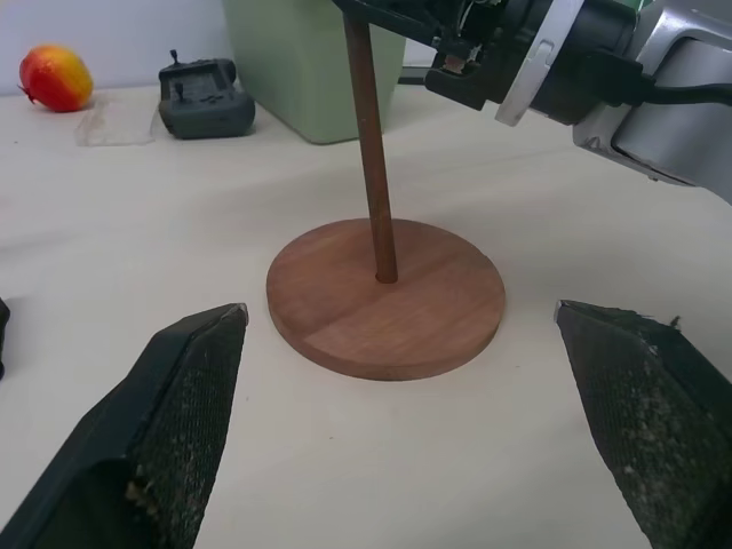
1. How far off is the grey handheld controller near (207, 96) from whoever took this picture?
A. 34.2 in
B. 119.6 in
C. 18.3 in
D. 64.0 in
C. 18.3 in
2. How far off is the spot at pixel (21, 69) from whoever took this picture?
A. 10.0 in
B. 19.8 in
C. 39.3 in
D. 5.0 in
B. 19.8 in
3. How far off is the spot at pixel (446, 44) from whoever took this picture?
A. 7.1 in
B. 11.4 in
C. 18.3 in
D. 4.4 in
A. 7.1 in
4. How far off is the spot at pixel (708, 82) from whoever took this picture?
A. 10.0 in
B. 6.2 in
B. 6.2 in
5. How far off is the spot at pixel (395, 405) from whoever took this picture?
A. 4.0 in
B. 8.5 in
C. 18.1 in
B. 8.5 in
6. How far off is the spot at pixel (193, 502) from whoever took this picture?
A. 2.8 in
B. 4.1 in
A. 2.8 in
